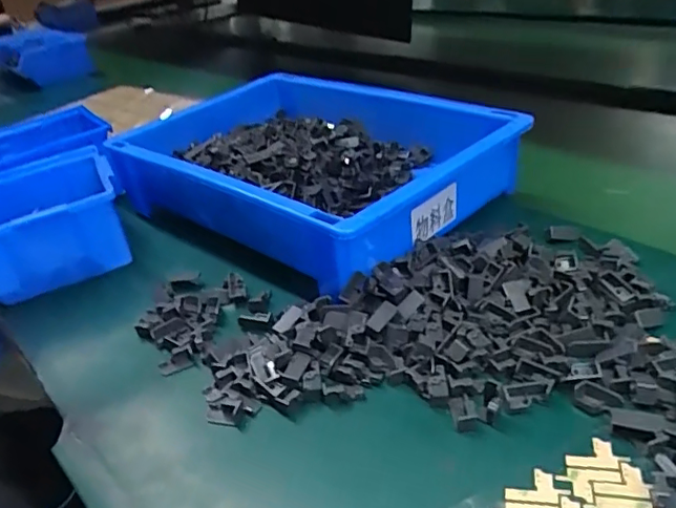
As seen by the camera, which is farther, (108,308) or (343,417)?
(108,308)

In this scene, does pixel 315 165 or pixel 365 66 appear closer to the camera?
pixel 315 165

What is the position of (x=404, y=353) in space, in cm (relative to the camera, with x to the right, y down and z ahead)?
(3.7, 5.6, 33.3)

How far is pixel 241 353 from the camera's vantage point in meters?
0.351

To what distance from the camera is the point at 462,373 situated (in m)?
0.322

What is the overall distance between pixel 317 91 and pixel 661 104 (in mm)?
345

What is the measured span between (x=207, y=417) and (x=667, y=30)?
0.704 meters

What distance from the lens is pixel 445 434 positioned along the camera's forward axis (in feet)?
0.982

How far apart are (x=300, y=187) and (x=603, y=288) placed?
0.708 ft

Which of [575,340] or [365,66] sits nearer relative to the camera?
[575,340]

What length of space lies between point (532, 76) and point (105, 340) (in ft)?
1.815

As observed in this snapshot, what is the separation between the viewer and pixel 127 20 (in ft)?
2.568

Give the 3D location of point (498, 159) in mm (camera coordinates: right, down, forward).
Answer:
(111, -66, 413)

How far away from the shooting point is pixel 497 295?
0.362 m

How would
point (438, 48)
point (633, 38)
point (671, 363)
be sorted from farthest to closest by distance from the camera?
1. point (438, 48)
2. point (633, 38)
3. point (671, 363)

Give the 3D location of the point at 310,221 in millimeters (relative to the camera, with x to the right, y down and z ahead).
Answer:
(-16, -19, 348)

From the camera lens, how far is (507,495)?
0.866ft

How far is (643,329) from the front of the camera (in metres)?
0.329

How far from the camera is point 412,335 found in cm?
33.9

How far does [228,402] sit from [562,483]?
171 millimetres

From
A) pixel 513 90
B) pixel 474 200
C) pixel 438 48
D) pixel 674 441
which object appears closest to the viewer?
pixel 674 441

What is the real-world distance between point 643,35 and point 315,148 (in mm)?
505

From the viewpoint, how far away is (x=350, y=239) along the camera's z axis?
34.1cm
